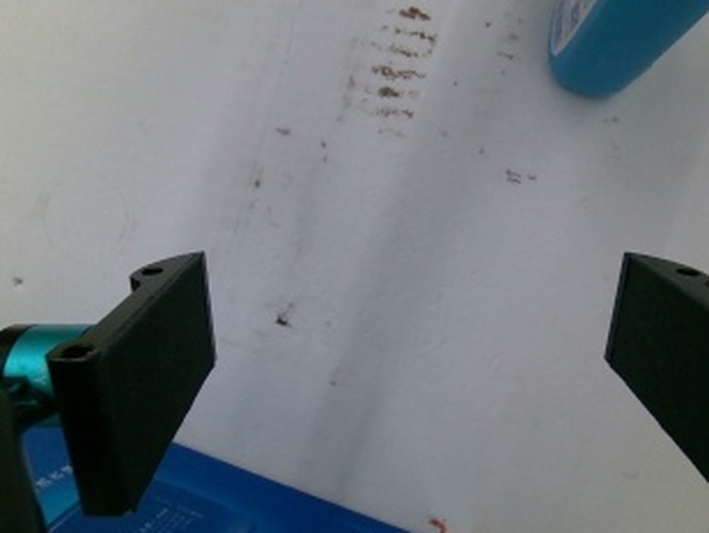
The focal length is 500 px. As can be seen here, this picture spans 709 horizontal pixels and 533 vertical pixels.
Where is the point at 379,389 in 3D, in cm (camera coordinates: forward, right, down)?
(26.6, 1.4, 6.6)

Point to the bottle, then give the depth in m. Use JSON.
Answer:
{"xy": [620, 37], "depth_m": 0.200}

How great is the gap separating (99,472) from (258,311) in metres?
0.202

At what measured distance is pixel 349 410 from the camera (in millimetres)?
267

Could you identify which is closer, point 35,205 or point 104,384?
point 104,384

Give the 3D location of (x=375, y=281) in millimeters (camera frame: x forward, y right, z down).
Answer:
(267, 11, 8)

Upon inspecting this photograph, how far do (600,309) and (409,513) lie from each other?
0.483 feet

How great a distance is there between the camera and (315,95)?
0.896 ft

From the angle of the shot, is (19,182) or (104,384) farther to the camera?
(19,182)

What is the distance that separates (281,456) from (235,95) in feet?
0.654

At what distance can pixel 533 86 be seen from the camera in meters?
0.261

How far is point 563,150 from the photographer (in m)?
0.259

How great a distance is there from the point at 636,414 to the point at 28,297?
33.8cm

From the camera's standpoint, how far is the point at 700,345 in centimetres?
7.8

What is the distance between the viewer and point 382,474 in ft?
0.868

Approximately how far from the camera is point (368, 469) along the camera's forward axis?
26.5 cm

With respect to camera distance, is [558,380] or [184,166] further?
[184,166]

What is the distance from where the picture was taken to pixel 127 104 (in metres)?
0.284
